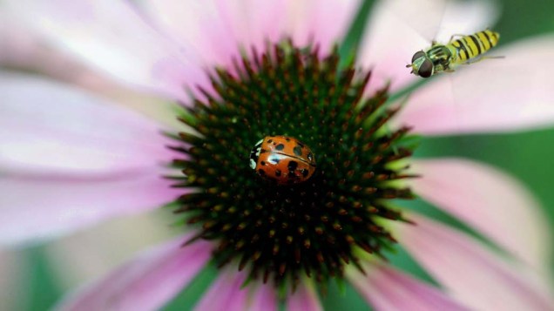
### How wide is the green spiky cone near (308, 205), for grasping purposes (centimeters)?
2.7 cm

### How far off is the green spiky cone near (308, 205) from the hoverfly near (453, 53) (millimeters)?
23 mm

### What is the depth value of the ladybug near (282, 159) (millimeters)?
123 mm

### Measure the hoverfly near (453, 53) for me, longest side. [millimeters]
10 mm

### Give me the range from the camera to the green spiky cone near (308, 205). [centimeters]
13.0 cm

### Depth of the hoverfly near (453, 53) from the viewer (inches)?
5.0 in

